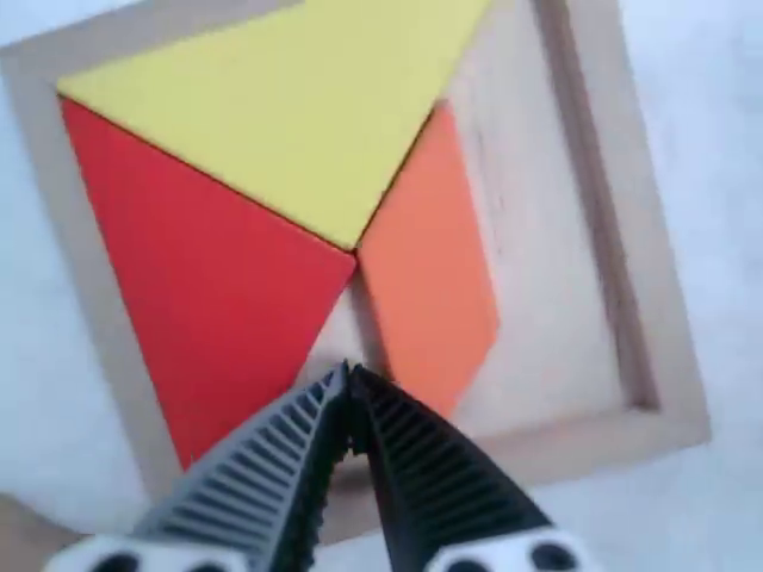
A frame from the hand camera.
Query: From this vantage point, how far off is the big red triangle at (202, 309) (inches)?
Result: 4.5 inches
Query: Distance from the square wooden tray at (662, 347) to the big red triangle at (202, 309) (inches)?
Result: 3.9 inches
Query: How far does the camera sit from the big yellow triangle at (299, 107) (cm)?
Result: 11.0 centimetres
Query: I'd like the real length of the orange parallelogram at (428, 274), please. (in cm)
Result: 5.2 centimetres
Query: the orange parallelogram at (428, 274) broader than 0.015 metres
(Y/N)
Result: Y
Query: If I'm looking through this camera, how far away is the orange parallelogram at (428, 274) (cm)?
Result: 11.4 centimetres
